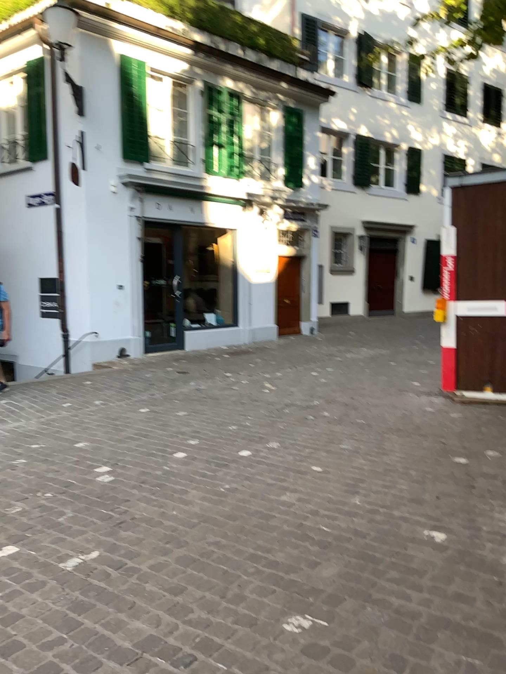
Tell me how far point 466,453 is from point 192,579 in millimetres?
2576

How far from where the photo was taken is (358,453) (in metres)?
4.27

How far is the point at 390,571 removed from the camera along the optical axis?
2.52 m

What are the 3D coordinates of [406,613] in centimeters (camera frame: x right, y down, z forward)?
(60, 112, 221)

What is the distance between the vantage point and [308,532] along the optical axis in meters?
2.95

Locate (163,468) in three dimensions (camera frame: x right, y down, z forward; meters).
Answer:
(-0.64, 1.01, 4.07)

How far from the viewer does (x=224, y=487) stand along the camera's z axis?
144 inches

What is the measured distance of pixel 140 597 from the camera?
2.35 m

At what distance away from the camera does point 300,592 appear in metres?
2.37

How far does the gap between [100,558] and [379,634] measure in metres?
1.35

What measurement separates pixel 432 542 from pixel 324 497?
30.6 inches

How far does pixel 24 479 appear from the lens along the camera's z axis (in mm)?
3928

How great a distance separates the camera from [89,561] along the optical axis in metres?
2.68

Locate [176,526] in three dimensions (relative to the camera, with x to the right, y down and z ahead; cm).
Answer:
(-41, 107, 306)

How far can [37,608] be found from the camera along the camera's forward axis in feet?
7.50
